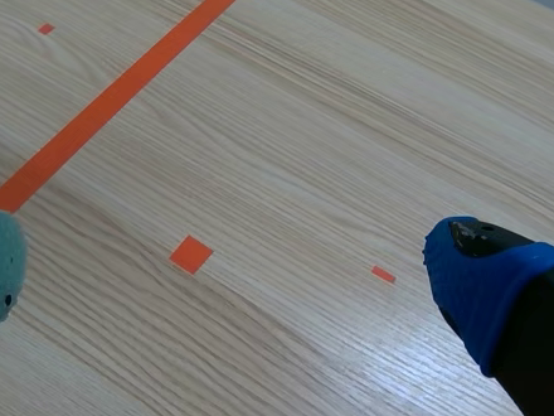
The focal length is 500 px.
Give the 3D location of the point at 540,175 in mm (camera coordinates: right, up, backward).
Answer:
(195, 24, -365)

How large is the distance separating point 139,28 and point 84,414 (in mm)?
281

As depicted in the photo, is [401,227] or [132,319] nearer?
[132,319]

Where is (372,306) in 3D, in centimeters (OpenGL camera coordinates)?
(5.8, -6.0, -30.0)

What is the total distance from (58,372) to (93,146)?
0.480 ft

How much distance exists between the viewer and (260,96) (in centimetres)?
36.7

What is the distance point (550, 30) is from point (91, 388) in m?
0.470

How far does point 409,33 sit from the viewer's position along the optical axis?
0.420 m

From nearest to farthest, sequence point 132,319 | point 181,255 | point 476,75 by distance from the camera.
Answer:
point 132,319 < point 181,255 < point 476,75

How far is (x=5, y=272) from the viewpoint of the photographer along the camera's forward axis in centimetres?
10.1

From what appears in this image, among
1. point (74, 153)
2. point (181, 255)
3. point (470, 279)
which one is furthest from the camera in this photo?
point (74, 153)

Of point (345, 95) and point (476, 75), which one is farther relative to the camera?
point (476, 75)

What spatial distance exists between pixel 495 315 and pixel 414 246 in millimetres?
239

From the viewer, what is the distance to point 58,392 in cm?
25.4

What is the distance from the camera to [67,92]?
34.5cm

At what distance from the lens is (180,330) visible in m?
0.278

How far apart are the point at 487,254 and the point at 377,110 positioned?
0.296 meters

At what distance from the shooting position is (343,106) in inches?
14.66

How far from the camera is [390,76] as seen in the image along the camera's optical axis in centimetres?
39.4

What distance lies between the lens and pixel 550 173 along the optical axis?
0.368m

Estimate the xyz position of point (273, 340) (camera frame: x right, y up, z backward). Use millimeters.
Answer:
(-2, -76, -282)

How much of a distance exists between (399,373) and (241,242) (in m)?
0.122

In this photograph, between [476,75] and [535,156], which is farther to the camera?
[476,75]
